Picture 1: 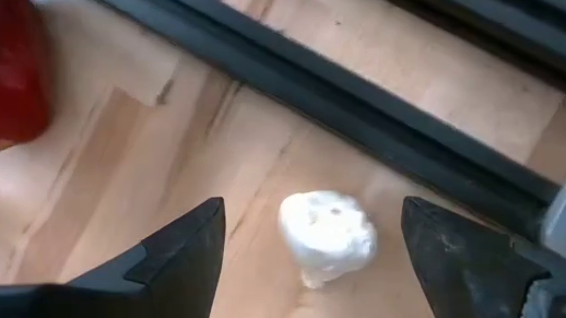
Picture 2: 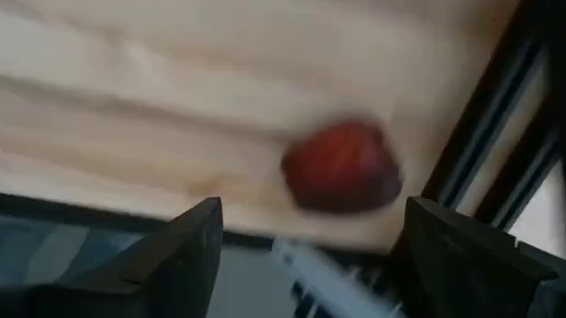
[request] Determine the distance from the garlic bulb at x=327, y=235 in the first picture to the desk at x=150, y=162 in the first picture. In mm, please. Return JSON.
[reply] {"value_mm": 79}
